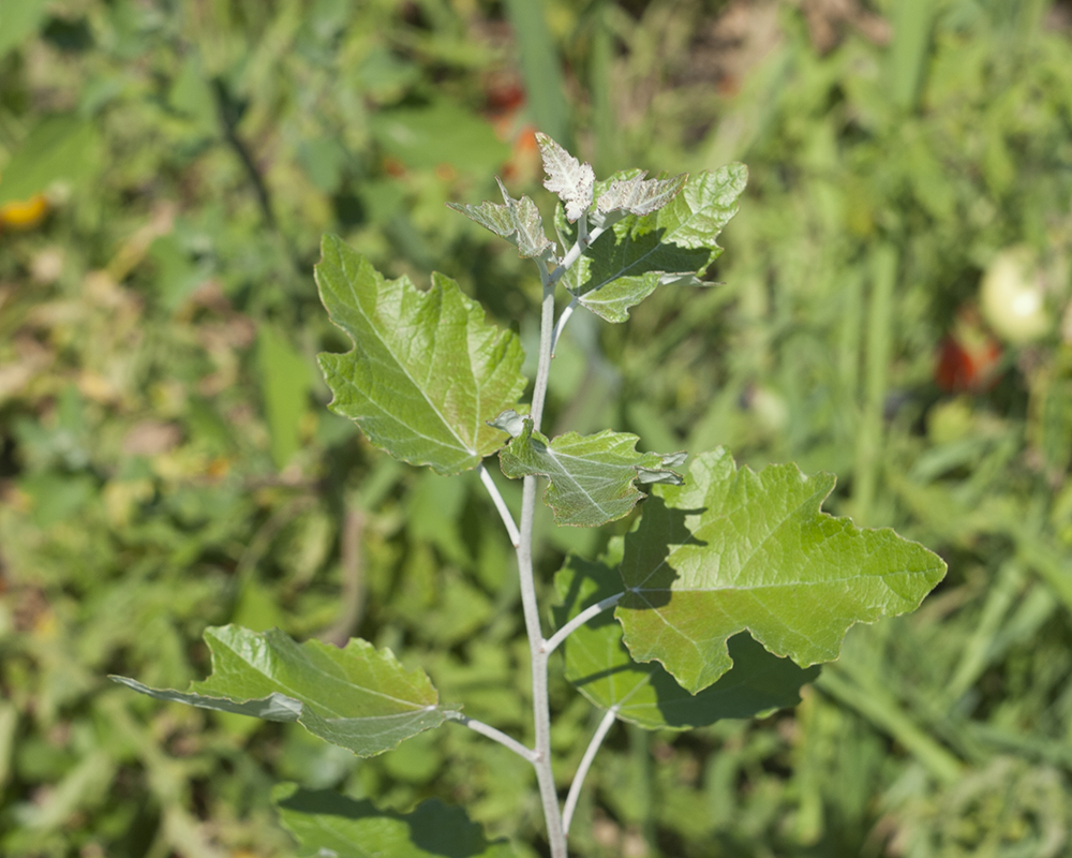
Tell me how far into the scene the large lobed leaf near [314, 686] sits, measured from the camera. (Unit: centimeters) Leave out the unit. 28.4
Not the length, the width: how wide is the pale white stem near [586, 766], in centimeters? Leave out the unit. 0.2
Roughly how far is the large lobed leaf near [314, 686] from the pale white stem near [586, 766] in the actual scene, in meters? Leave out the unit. 0.062
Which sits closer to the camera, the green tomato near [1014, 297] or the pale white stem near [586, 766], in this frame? pale white stem
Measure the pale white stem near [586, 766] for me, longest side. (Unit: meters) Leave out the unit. 0.028
